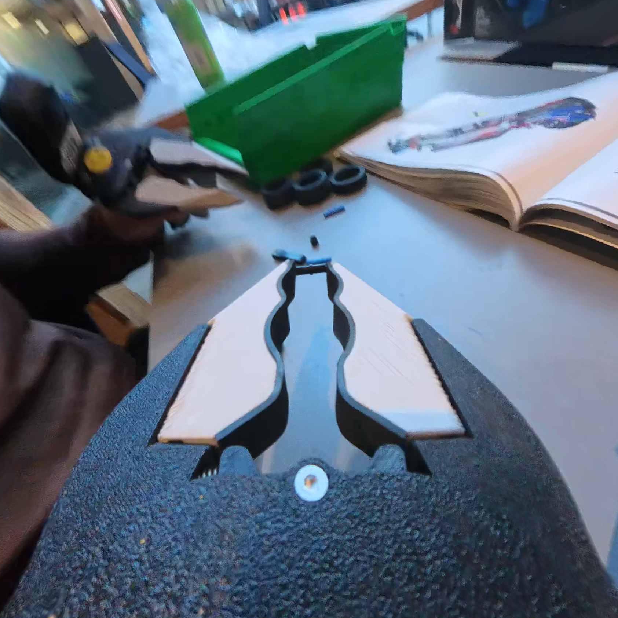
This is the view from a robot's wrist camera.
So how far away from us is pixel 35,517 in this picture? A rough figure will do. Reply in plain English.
Pixel 35,517 sits 20 centimeters from the camera.

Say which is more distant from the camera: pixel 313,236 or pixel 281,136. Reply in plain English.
Measured from the camera, the farther of pixel 313,236 and pixel 281,136 is pixel 281,136.

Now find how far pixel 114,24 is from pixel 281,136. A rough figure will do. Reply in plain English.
Going straight from pixel 281,136 to pixel 114,24 covers 640 centimeters.

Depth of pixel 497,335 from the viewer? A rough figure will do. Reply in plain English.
The distance from the camera to pixel 497,335 is 18 centimeters.

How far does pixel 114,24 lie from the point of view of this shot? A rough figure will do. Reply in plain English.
Measured from the camera, pixel 114,24 is 431 centimeters away.

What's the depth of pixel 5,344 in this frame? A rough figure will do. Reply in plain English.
In this image, the depth of pixel 5,344 is roughly 24 centimeters.

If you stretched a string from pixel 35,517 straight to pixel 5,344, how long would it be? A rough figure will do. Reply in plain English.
The distance of pixel 35,517 from pixel 5,344 is about 13 centimeters.

